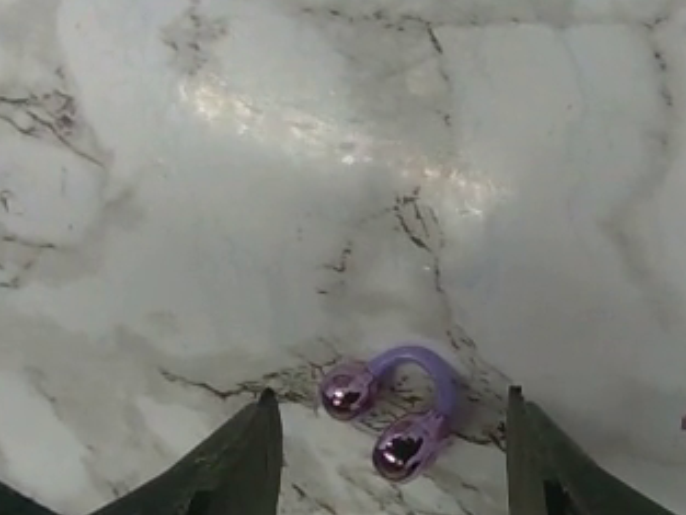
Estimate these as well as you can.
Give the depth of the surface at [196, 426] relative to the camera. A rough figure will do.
0.22 meters

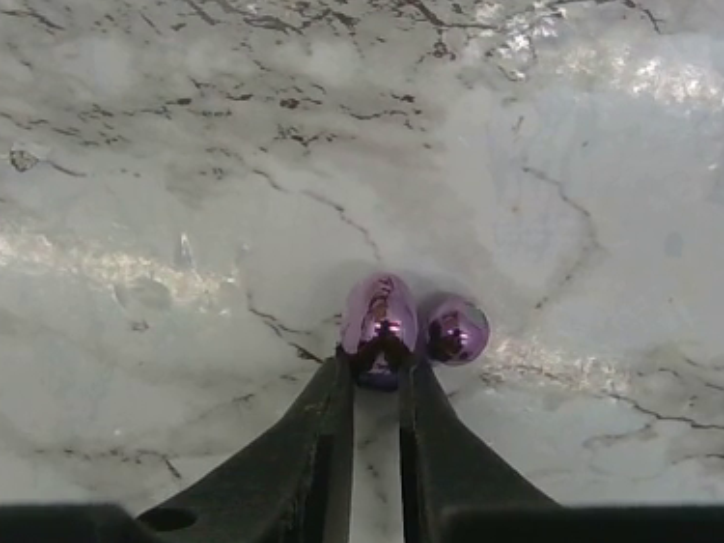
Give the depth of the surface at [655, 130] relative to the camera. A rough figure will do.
0.14 meters

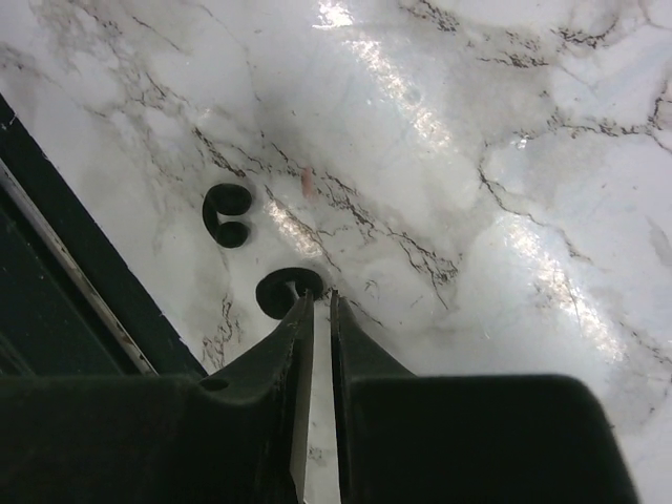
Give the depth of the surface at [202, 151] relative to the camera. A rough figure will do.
0.18 meters

